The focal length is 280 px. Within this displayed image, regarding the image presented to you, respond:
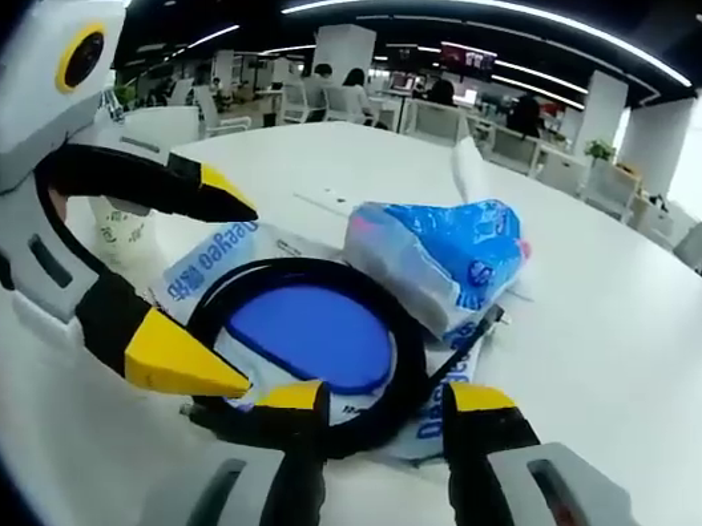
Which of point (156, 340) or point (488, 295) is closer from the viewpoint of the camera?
point (156, 340)

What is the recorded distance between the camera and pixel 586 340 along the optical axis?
0.571ft

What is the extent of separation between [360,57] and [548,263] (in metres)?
5.583

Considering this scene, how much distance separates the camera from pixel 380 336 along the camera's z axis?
0.159 metres

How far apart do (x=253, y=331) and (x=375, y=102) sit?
13.180ft

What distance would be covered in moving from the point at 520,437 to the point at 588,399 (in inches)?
5.68

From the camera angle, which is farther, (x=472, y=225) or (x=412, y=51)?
(x=412, y=51)

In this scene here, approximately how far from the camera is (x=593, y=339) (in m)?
0.175

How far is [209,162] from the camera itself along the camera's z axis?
448 millimetres

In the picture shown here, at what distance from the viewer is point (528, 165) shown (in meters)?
2.027

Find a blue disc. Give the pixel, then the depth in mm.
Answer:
(302, 334), 157 mm

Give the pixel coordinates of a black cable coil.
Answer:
[411,357]

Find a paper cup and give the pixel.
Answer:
(122, 234)

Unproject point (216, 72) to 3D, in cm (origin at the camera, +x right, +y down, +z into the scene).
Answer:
(-256.7, -342.3, 383.9)

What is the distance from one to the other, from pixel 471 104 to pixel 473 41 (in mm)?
2338

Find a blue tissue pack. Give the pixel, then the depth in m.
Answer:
[442, 251], 0.156 m

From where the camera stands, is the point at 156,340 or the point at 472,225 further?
the point at 472,225

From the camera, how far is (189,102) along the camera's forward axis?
5.992 feet

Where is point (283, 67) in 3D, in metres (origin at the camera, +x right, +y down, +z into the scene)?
(-1.327, -3.561, 4.157)

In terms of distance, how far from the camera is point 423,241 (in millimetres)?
159

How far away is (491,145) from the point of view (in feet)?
7.207
